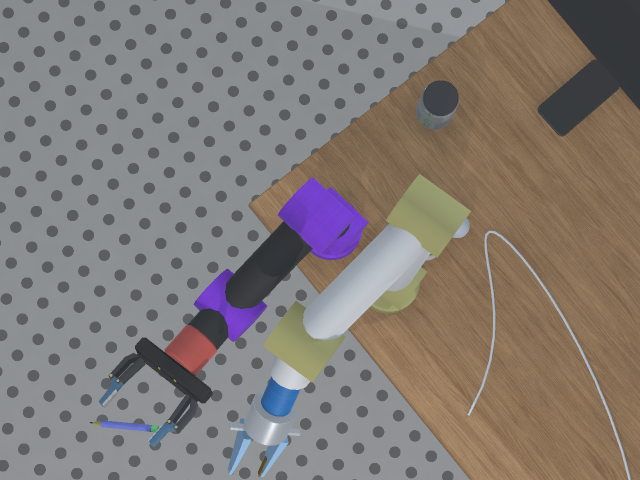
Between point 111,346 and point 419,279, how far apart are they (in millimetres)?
1173

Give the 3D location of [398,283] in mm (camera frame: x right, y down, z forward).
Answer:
(129, 71, 3184)

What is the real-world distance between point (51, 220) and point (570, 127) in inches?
52.80

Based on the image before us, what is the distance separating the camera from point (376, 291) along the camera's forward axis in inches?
107.72

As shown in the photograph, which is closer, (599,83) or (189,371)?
(189,371)

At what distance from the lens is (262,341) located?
14.040 feet

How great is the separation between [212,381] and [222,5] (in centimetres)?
85.3

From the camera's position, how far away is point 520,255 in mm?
3435

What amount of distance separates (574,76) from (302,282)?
3.385 feet

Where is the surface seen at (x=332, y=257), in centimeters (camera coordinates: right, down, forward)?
(2.2, 3.1, 339.1)

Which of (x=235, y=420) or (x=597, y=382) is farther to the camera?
(x=235, y=420)

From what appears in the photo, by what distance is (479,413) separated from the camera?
339.2 cm

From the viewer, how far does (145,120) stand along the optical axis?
434.5cm

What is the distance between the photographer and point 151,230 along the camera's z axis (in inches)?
169.55

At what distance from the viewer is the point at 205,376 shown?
426.1 centimetres

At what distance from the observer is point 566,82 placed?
3.49 m

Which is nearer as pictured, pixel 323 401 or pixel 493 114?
pixel 493 114

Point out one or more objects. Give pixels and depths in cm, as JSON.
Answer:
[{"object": "pen", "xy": [126, 426], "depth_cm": 307.1}, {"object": "jar", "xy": [437, 105], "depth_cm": 335.4}]
